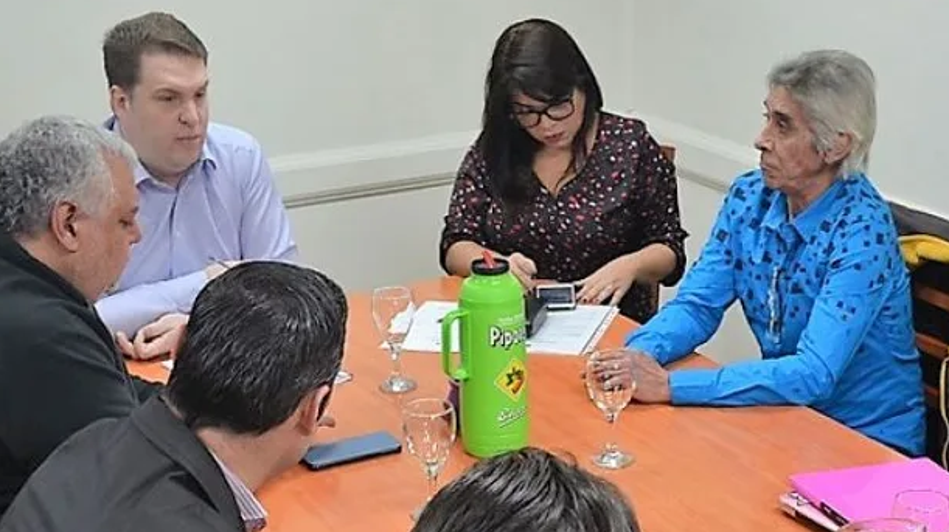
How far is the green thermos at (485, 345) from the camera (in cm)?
256.4
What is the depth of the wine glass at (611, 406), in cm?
264.3
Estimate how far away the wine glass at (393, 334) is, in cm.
321.5
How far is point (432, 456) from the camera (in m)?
2.49
